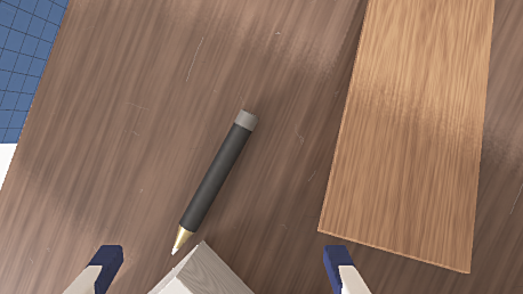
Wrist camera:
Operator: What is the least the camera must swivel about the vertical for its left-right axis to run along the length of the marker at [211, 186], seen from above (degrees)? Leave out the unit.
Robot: 61
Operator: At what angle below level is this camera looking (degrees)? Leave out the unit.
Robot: 85
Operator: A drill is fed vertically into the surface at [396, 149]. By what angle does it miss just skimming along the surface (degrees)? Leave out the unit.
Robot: 70
